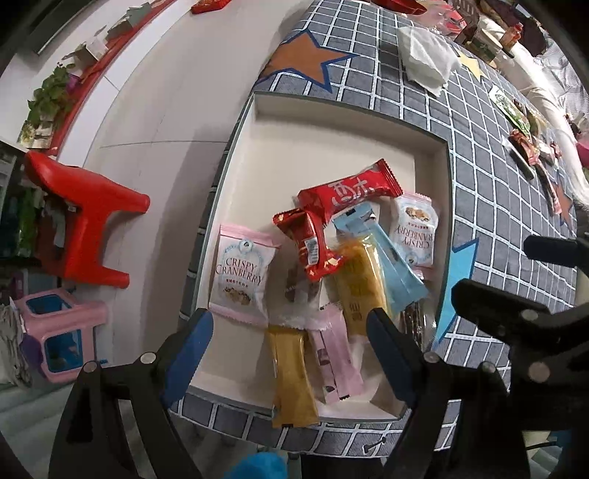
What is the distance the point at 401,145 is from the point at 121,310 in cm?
112.6

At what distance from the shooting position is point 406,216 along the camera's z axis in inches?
7.27

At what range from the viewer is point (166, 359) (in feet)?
0.236

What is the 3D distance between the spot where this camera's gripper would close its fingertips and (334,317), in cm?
7.1

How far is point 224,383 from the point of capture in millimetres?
187

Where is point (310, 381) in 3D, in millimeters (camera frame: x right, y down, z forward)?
(18, 124, 188)

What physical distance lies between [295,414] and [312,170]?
21.7cm

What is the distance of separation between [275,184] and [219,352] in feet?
0.558

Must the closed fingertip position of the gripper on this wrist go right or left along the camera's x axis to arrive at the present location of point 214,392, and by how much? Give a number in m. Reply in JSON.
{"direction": "left", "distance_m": 0.070}

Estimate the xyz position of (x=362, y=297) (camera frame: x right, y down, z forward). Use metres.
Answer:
(0.058, 0.038, 0.174)

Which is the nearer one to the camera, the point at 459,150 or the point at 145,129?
the point at 459,150

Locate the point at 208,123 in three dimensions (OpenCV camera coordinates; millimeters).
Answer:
(-363, -557, 826)

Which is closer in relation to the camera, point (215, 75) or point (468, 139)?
point (468, 139)

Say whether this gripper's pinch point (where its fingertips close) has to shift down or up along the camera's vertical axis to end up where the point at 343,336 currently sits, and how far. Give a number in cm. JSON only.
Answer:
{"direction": "down", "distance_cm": 4.0}

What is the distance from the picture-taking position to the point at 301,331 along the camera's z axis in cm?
18.4

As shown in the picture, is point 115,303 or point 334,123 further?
point 115,303

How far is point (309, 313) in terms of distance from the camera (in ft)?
0.596

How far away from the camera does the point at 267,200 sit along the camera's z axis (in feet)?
0.672

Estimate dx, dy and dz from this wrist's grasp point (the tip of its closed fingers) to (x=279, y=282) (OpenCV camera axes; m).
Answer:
(-0.009, -0.008, 0.056)

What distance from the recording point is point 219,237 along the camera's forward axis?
0.631ft

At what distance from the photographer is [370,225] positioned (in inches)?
7.37

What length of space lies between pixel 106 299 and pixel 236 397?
1.034 meters

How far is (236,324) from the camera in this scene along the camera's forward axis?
0.647 feet

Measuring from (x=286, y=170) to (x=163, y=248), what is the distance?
2.542 ft

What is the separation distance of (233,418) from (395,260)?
22.6 centimetres
